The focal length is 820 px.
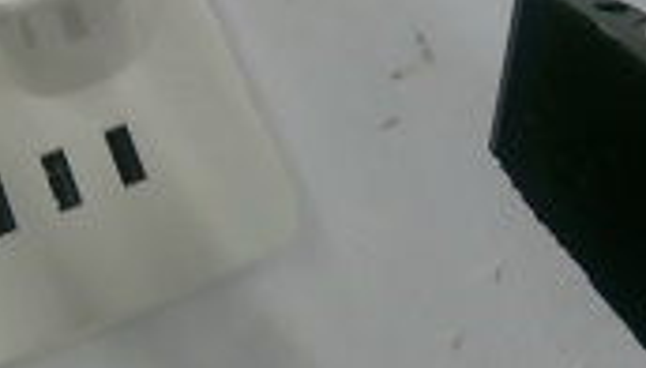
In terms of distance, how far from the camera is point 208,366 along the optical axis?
188 mm

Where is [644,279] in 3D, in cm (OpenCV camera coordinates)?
(3.3, 0.9, 9.6)

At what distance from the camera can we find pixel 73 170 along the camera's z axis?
16.0cm

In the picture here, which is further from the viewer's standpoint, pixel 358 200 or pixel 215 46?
pixel 358 200

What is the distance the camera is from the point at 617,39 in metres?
0.10

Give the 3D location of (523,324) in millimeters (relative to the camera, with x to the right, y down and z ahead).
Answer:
(44, 31, 205)

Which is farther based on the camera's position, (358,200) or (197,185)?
(358,200)

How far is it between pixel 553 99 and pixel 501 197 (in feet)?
0.34

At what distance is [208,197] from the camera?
0.17 metres

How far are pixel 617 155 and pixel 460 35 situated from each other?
12.3 cm

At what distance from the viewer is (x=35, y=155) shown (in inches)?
6.27

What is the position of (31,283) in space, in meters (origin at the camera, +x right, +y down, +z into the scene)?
(-0.056, 0.020, 0.155)

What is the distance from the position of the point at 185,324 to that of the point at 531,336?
0.08 metres

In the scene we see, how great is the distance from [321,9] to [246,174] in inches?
2.44

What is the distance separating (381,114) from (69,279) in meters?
0.09

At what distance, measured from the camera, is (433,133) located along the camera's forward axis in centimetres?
20.9

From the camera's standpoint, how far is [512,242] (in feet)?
0.68

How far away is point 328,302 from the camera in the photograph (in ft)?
0.65

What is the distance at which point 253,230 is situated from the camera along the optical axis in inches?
6.52

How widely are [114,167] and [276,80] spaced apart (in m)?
0.06
